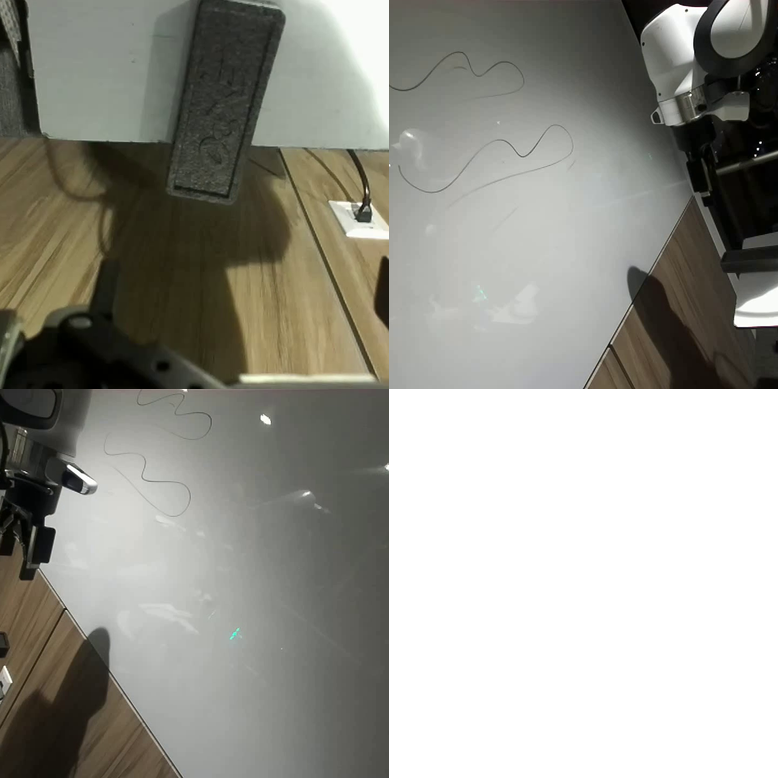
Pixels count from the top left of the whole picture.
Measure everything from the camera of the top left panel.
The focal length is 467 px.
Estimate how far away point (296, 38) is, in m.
0.30
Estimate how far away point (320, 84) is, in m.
0.31
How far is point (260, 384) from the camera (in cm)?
9.4
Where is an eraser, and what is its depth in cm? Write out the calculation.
Pixel: (221, 98)
Edge pixels: (181, 92), (260, 107)
Span in pixels = √((260 − 181)² + (107 − 92)²) = 80 px
Physical span ≈ 5.2 cm
Depth = focal length × physical span / span in pixels = 467 × 5.2 / 80 = 30.4 cm
